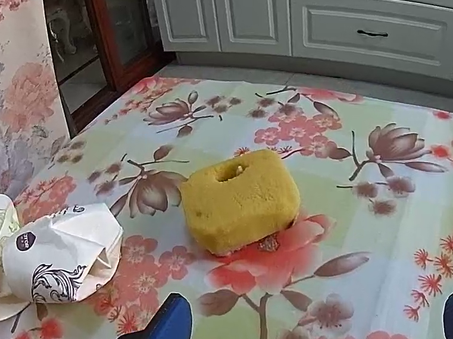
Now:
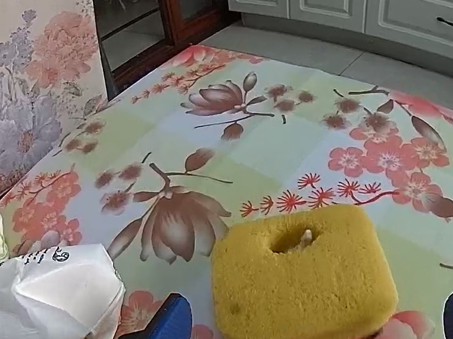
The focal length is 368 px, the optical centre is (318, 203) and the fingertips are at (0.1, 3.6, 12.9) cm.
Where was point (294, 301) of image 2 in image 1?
[234, 202]
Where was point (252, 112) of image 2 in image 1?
[197, 117]
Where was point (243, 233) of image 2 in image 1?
[199, 175]
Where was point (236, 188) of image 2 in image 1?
[192, 164]
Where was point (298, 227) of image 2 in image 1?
[233, 165]
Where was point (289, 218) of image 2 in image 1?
[227, 163]
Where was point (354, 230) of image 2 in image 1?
[269, 161]
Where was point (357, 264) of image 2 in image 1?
[271, 177]
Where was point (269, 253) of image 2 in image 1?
[216, 182]
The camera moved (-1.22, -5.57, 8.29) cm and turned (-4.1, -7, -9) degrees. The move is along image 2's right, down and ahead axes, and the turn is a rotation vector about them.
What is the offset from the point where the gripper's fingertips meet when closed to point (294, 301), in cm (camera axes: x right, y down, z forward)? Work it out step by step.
Same point in image 1: (234, 202)
Lens distortion: small
Without the rotation = (234, 202) rotated by (4.1, 7, 9) degrees = (283, 167)
Parallax in y = 167 - 301 = -134 px
Pixels from centre = 167 - 203 = -36 px
Depth = (focal length * move down - pixels from centre * move ahead) / parallax = (368 * (-5.57) - (-36) * 8.29) / (-134) = (-2049.76 - (-298.44)) / (-134) = -1751.32 / (-134) = 13.1 cm
Right of the camera = (x - centre x) * depth / focal length = (294 - 318) * 13.1 / 368 = -0.9 cm
Down from the camera = (y - centre y) * depth / focal length = (301 - 203) * 13.1 / 368 = 3.5 cm
Offset = (right, down, depth) - fingertips = (-0.9, 3.5, 13.1) - (0.1, 3.6, 12.9) = (-1.0, -0.1, 0.2) cm
Between the fingers? yes
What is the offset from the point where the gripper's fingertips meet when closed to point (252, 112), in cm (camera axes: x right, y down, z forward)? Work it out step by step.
Same point in image 1: (197, 117)
Lens distortion: too large to triangulate
Depth: about 24.9 cm
Right of the camera: about -4.6 cm
Down from the camera: about -6.3 cm
Offset = (right, down, depth) - fingertips = (-4.6, -6.3, 24.9) - (0.1, 3.6, 12.9) = (-4.7, -9.9, 12.0) cm
Between the fingers? no
